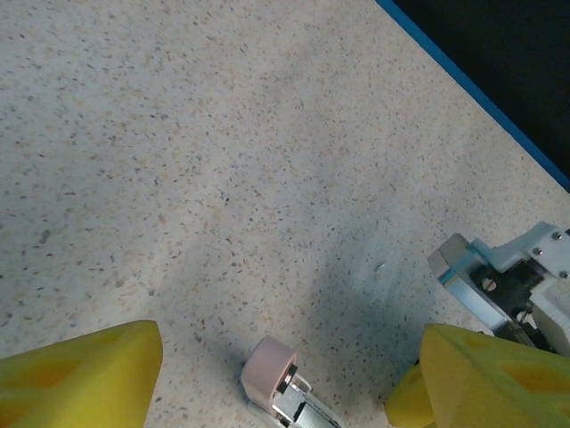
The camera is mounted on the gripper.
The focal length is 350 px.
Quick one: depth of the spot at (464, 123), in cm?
38.9cm.
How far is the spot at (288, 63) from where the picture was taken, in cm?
29.6cm.
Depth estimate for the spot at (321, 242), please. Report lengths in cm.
25.2cm.
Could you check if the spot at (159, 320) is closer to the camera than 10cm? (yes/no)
No.
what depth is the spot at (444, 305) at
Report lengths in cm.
28.7cm.
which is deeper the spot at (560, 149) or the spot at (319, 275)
The spot at (560, 149).
